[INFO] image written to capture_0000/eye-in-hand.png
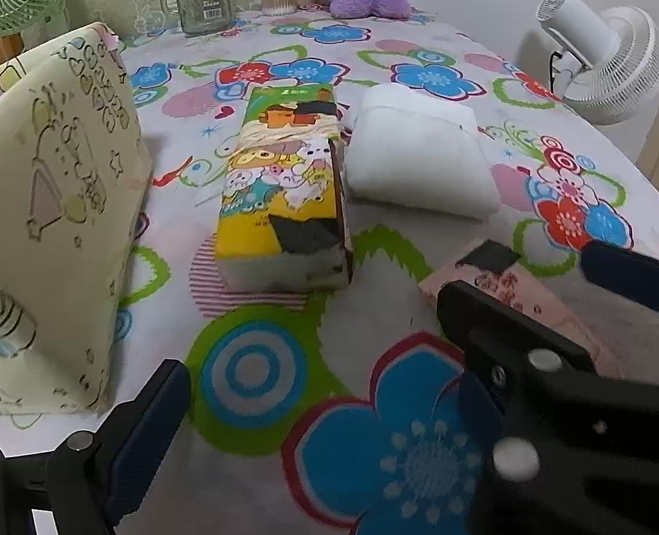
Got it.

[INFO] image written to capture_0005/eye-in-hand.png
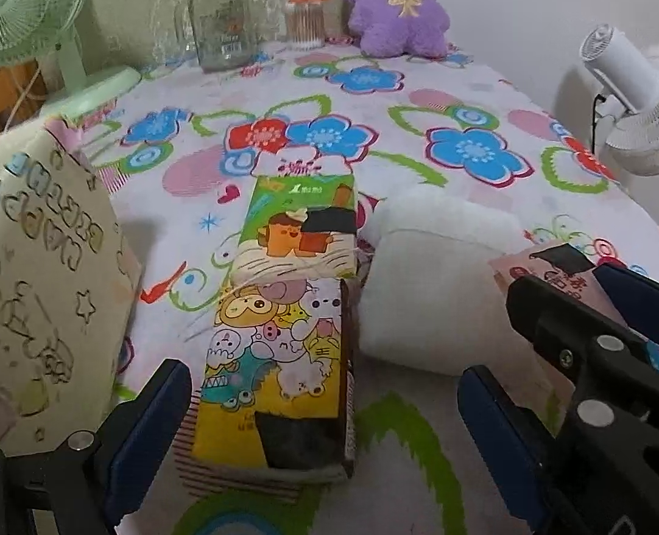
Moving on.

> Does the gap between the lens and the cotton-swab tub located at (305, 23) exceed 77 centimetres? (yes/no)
no
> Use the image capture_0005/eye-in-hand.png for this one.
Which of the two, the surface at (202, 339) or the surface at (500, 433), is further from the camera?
the surface at (202, 339)
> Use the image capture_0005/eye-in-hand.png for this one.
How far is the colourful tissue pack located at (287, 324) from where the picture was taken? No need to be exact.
13 centimetres
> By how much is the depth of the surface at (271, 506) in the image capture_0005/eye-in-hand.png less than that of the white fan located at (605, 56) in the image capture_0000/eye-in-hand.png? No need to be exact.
36 centimetres
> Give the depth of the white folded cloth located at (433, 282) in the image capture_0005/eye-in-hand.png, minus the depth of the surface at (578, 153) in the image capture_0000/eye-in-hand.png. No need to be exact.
-7 centimetres
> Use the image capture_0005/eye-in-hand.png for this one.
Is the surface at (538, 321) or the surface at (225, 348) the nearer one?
the surface at (538, 321)
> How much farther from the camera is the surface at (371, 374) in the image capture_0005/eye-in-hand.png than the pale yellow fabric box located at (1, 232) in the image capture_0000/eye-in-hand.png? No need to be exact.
8 centimetres
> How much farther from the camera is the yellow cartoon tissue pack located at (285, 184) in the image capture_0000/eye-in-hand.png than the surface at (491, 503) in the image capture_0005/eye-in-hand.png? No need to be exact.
5 centimetres
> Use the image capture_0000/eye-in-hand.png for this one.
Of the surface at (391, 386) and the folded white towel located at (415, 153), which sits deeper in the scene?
the folded white towel located at (415, 153)
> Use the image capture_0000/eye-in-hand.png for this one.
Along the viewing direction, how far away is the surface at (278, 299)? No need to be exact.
14 centimetres
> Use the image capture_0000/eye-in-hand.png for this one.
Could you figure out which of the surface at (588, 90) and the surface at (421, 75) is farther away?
the surface at (588, 90)
